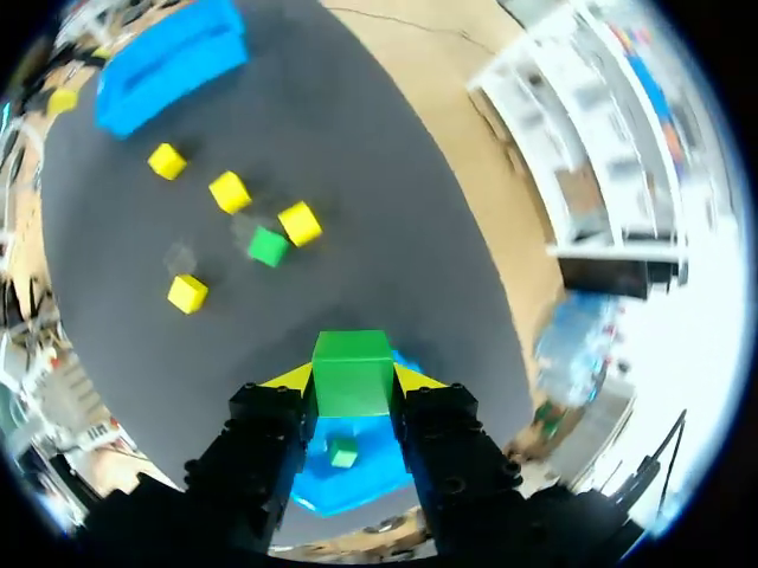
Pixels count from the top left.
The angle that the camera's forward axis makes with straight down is 15°.
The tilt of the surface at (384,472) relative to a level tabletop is 88°.
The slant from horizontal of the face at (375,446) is 2°.
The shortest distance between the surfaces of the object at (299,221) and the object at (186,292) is 11 cm.
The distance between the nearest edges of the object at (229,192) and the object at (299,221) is 4 cm.
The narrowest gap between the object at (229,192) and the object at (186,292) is 8 cm.
